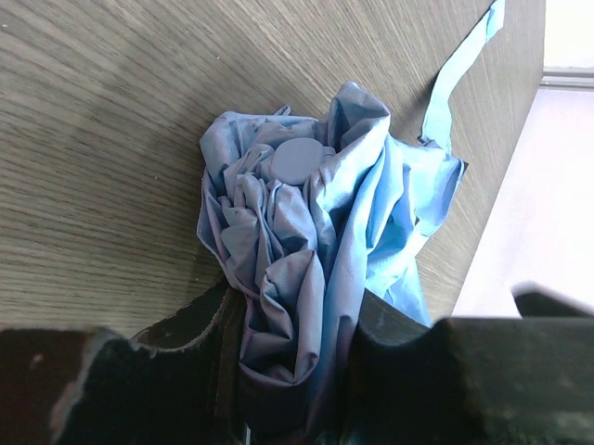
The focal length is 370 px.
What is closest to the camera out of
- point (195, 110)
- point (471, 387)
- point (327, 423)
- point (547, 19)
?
point (471, 387)

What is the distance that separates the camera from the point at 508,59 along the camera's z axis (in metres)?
0.442

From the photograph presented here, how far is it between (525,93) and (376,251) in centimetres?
61.3

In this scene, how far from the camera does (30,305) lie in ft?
0.352

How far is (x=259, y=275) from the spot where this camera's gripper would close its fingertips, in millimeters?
50

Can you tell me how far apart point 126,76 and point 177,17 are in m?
0.027

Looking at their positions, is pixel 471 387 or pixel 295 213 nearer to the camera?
pixel 471 387

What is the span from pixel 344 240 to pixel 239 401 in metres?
0.050

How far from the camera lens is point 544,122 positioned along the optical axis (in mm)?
676

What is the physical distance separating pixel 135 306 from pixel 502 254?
667mm

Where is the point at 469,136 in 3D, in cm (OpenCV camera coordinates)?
(19.1, -9.8, 40.5)

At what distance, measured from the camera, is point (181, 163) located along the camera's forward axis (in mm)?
134

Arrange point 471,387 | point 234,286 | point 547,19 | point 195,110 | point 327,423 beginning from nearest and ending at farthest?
point 471,387
point 327,423
point 234,286
point 195,110
point 547,19

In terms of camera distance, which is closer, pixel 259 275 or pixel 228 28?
pixel 259 275

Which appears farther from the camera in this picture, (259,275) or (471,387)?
(259,275)

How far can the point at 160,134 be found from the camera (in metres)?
0.124

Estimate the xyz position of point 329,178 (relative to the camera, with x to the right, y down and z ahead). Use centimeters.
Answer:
(0.8, -1.3, 10.0)

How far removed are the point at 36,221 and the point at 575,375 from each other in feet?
0.402

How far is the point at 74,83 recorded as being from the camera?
3.94 inches

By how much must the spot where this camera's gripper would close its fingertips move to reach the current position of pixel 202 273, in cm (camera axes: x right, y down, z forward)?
(-3.8, 0.3, 0.8)

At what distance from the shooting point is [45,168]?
0.101 meters

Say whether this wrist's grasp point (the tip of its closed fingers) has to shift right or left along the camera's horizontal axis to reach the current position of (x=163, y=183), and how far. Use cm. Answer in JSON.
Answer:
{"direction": "left", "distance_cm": 4.5}

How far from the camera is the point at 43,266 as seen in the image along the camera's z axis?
0.107 m

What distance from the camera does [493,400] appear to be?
0.110 feet

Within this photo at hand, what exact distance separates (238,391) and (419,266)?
0.333 m

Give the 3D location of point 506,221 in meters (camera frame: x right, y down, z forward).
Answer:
(0.380, -0.006, 0.659)

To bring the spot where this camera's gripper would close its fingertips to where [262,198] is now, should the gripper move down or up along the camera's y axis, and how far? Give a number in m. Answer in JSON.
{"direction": "up", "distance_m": 0.026}
